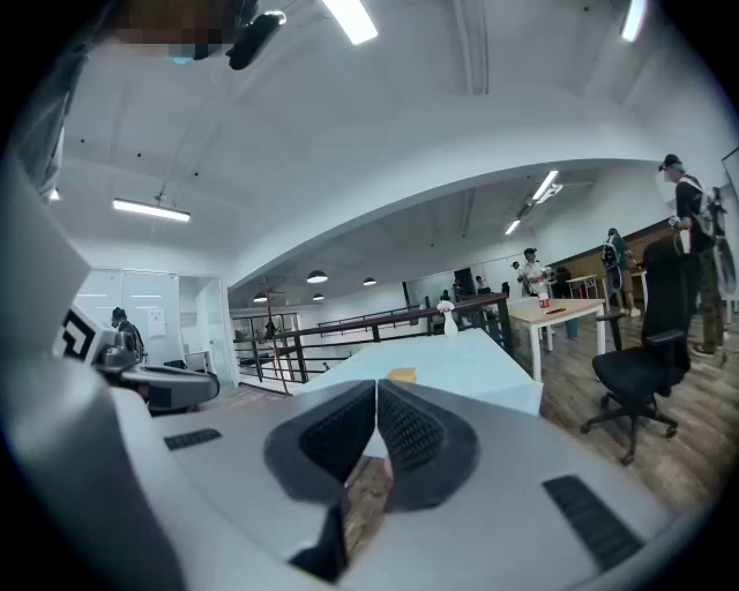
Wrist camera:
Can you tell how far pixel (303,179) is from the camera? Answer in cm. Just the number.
237.0
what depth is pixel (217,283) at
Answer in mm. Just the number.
3096
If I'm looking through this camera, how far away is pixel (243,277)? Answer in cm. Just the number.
295.1
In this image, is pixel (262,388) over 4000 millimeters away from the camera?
no
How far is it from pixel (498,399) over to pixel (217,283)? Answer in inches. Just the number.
186.3
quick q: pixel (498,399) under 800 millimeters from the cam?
yes
